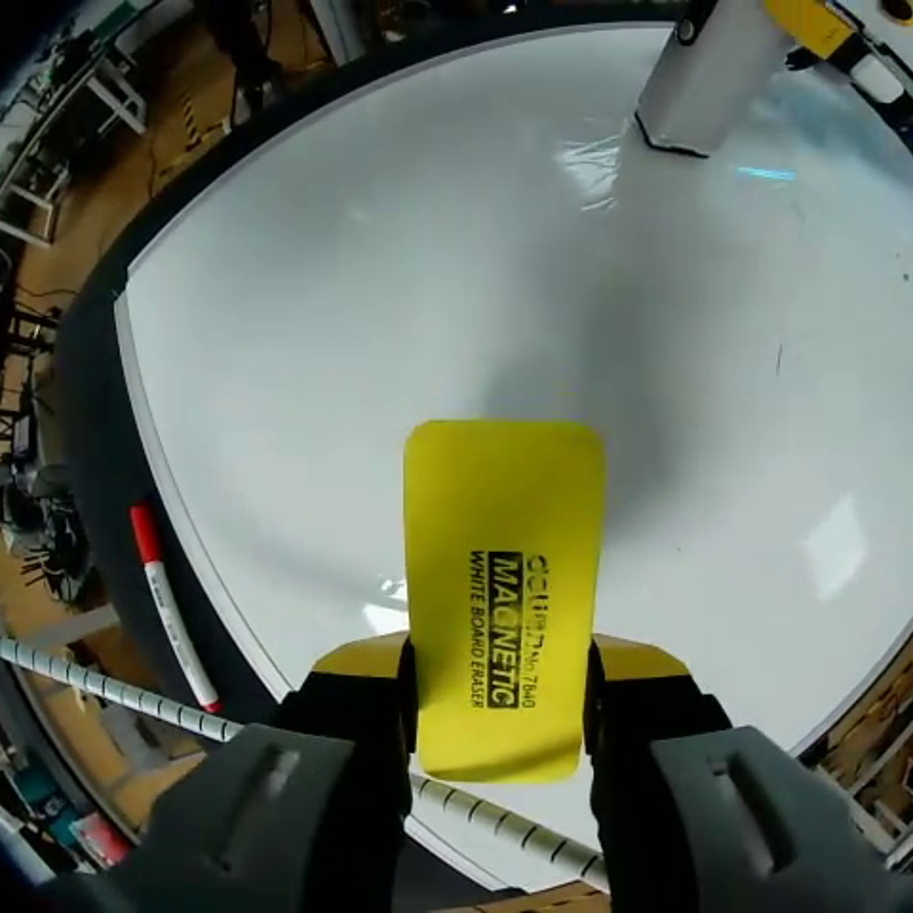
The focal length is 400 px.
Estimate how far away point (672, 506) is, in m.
0.18
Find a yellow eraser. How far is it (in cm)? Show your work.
Location: (505, 495)
Edges: (409, 601), (592, 601)
Size in the image = 592 - 409 = 183 px
Actual size ~ 4.8 cm
Distance = focal length * actual size / size in the image = 400 * 4.8 / 183 = 10.5 cm
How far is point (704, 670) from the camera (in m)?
0.18
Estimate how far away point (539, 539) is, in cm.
9.9
